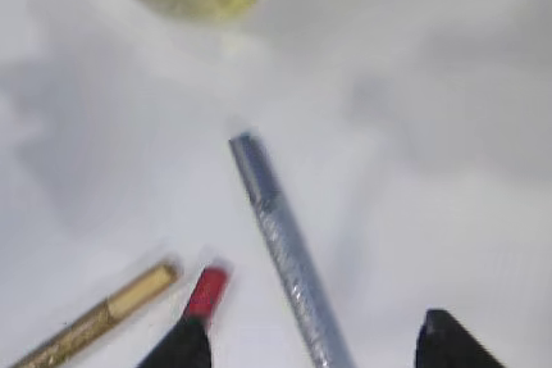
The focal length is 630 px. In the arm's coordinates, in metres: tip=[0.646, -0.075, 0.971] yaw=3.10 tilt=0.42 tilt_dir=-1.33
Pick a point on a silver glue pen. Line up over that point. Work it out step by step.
Silver glue pen: pixel (290, 262)
Spot straight below the gripper: (349, 243)
Offset right in the image ≈ -0.027 m
Offset up in the image ≈ -0.007 m
Image right, in the arm's axes = (cos(yaw), sin(yaw)) = (cos(3.10), sin(3.10)) = (-0.999, 0.042)
Image up, in the arm's axes = (-sin(yaw), cos(yaw)) = (-0.042, -0.999)
Move = offset right · image right + offset up · image up = -0.027 · (-0.999, 0.042) + (-0.007) · (-0.042, -0.999) = (0.027, 0.006) m
New position = tip + move = (0.646, -0.075) + (0.027, 0.006) = (0.673, -0.069) m
Distance to move = √(0.027² + 0.006²) = 0.028 m
Lined up before moving (within 0.02 m)? 0.028 ≥ 0.02, so no
